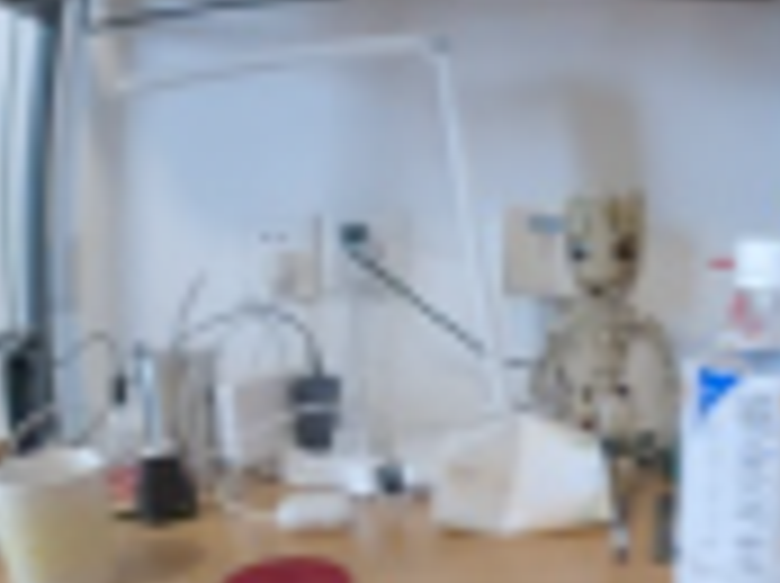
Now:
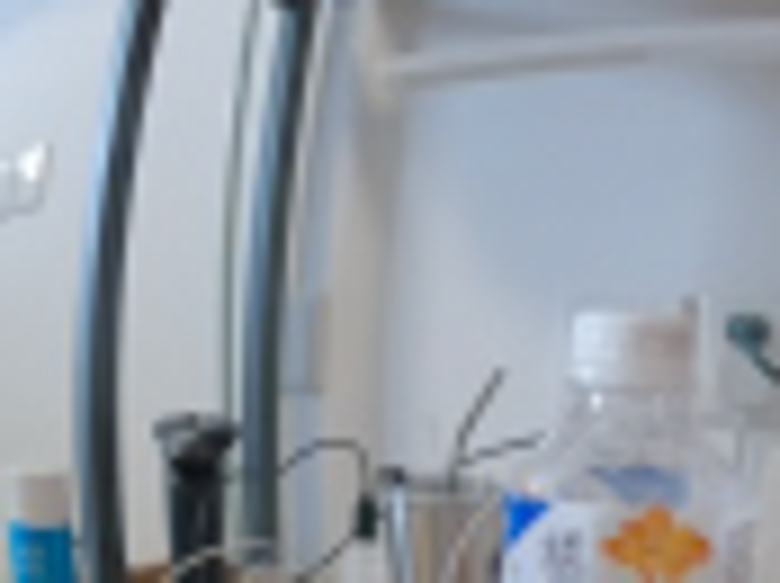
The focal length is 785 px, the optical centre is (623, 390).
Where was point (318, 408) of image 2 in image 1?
[76, 317]
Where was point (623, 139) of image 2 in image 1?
[272, 110]
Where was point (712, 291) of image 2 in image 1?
[332, 209]
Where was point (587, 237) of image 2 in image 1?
[250, 180]
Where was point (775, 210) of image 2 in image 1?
[371, 153]
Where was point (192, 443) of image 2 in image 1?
[17, 348]
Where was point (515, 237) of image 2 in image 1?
[203, 183]
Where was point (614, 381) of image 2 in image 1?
[251, 274]
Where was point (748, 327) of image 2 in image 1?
[352, 232]
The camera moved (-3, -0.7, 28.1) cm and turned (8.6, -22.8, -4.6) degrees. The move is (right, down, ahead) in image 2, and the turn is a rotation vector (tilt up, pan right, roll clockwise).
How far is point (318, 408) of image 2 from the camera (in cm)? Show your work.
Same point in image 1: (76, 317)
Lens distortion: too large to triangulate
Estimated depth: about 59.4 cm
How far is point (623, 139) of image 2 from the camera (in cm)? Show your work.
Same point in image 1: (272, 110)
Lens distortion: too large to triangulate
Estimated depth: about 52.2 cm
